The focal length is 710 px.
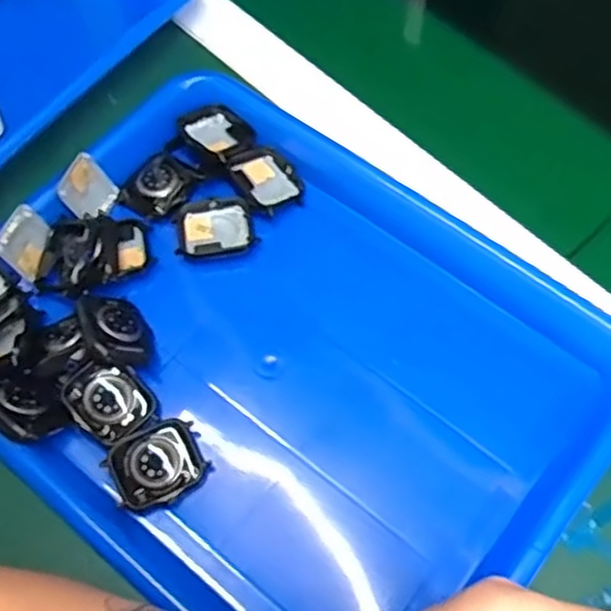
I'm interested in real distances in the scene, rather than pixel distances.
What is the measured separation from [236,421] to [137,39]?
0.890 ft

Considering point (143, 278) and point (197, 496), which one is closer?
point (197, 496)

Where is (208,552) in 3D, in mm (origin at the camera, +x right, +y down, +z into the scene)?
(-48, 122, 349)

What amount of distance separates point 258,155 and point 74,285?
0.135 metres

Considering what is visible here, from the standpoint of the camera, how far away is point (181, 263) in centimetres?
41.1

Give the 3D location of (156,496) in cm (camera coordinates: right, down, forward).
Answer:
(-7.3, 9.4, 35.0)

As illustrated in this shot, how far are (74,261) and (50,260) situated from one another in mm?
22

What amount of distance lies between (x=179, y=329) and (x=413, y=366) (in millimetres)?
131

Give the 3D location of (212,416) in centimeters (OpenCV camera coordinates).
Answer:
(-4.9, 5.9, 37.3)

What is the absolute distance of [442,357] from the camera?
39.2 cm

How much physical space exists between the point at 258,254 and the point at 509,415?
0.551 feet

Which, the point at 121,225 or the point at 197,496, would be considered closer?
the point at 197,496

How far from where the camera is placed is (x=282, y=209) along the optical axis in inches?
16.79

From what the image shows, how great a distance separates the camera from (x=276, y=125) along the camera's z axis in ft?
1.492

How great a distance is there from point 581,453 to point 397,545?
0.099 meters

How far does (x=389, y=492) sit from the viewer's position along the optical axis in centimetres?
35.7

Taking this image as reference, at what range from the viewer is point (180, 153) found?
440mm

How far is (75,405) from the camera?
36.0 centimetres

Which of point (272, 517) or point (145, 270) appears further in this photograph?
point (145, 270)

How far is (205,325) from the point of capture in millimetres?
397

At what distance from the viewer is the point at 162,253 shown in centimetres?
41.3
